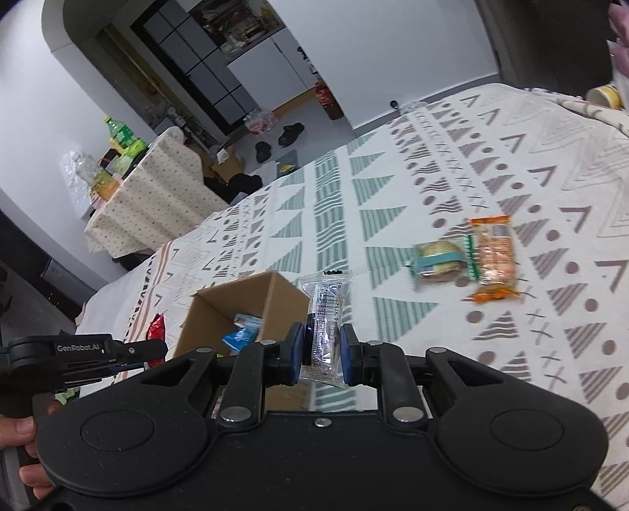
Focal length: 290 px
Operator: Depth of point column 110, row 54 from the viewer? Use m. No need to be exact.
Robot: ~1.98 m.
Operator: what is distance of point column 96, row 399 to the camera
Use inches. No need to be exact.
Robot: ~2 in.
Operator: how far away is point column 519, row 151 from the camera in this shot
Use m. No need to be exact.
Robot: ~0.33 m.
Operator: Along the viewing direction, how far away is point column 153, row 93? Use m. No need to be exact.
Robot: ~2.51 m.
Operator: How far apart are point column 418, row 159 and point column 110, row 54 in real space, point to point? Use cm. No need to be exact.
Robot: ~358 cm.
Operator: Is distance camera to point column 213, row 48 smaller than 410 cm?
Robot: Yes.
